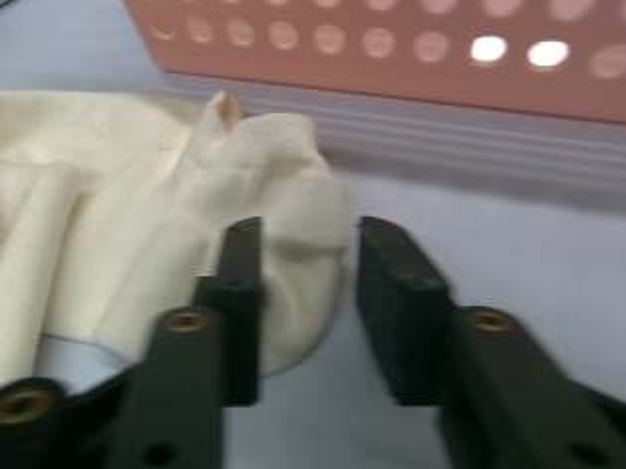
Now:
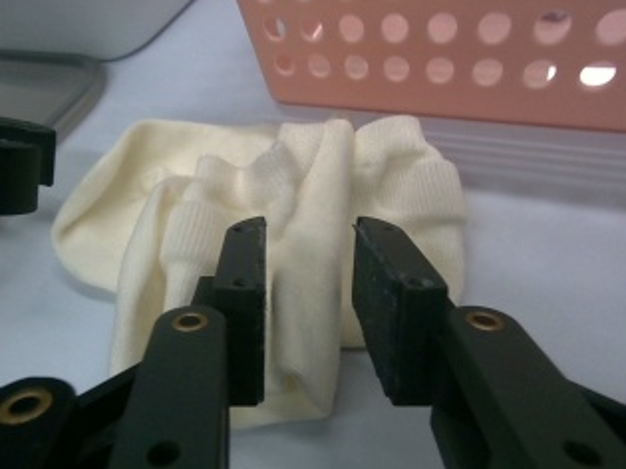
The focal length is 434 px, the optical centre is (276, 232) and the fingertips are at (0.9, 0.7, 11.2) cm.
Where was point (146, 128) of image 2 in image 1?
out of view
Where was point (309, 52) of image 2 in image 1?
[186, 14]
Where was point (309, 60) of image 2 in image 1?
[188, 23]
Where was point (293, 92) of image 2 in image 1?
[176, 59]
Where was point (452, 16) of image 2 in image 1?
out of view
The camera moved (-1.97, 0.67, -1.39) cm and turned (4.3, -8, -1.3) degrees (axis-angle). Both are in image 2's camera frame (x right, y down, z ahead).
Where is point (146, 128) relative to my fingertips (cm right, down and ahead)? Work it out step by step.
Match in image 1: out of view, so can't triangulate
Estimated depth: about 16.6 cm
Right of the camera = (x - centre x) * depth / focal length = (146 - 276) * 16.6 / 434 = -5.0 cm
Down from the camera = (y - centre y) * depth / focal length = (128 - 232) * 16.6 / 434 = -4.0 cm
From the fingertips = (right, down, depth) - fingertips = (-5.0, -4.0, 16.6) - (0.9, 0.7, 11.2) = (-5.9, -4.7, 5.4) cm
Between the fingers? no
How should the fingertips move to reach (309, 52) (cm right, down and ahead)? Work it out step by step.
Match in image 1: (186, 14)
Lens distortion: small
Without the rotation = (186, 14) rotated by (-4.3, 8, 1.3) degrees = (254, 56)
Disparity in x = 254 - 309 = -55 px
Pixels from centre = 254 - 276 = -22 px
Depth = (focal length * move right - pixels from centre * move ahead) / disparity = (434 * (-1.97) - (-22) * (-1.39)) / (-55) = (-854.98 - 30.58) / (-55) = -885.56 / (-55) = 16.1 cm
Right of the camera = (x - centre x) * depth / focal length = (309 - 276) * 16.1 / 434 = 1.2 cm
Down from the camera = (y - centre y) * depth / focal length = (52 - 232) * 16.1 / 434 = -6.7 cm
From the fingertips = (right, down, depth) - fingertips = (1.2, -6.7, 16.1) - (0.9, 0.7, 11.2) = (0.3, -7.4, 4.9) cm
Between the fingers? no
